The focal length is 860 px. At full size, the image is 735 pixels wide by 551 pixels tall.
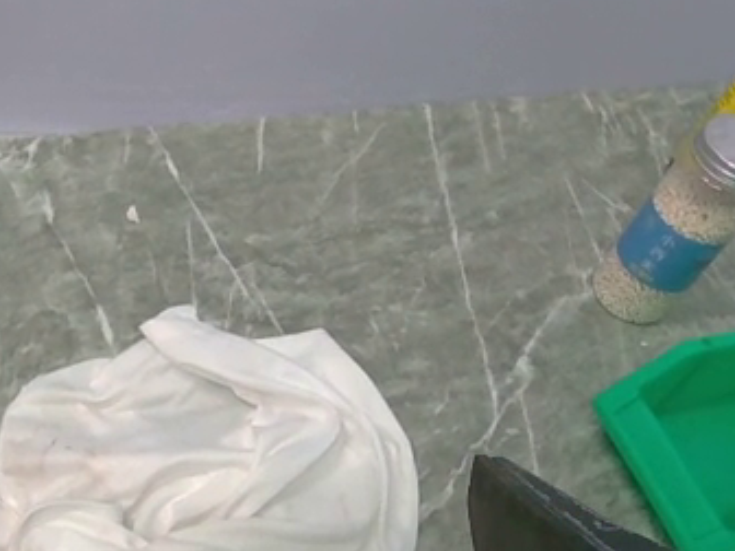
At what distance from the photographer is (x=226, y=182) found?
0.65 meters

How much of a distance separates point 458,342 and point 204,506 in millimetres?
226

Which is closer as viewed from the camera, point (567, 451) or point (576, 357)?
point (567, 451)

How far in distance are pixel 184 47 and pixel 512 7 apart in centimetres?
26.8

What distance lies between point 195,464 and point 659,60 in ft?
1.98

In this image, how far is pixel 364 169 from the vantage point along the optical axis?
69.4 cm

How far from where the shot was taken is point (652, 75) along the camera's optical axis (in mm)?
858

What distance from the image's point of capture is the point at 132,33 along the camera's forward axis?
24.26 inches

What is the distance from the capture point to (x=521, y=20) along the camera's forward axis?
744 mm

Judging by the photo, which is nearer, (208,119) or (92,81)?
(92,81)

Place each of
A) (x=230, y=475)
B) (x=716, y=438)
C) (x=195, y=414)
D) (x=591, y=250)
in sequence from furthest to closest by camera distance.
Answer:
(x=591, y=250)
(x=716, y=438)
(x=195, y=414)
(x=230, y=475)

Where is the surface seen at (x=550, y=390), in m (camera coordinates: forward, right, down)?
(0.594, 0.122, 0.079)

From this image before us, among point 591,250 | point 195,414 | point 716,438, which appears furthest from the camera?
point 591,250

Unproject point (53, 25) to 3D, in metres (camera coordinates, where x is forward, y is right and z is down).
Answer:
(0.588, -0.217, -0.173)

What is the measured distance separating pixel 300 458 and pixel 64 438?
0.13m

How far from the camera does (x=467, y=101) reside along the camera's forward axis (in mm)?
784

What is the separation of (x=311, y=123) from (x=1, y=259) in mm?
279

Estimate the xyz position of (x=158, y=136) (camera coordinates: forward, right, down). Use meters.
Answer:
(0.664, -0.162, -0.107)

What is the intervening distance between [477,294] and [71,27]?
1.127ft

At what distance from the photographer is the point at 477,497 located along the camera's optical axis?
14.4cm

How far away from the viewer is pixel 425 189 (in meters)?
0.70

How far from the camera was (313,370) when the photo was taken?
536 mm

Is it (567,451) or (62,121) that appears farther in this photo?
(62,121)
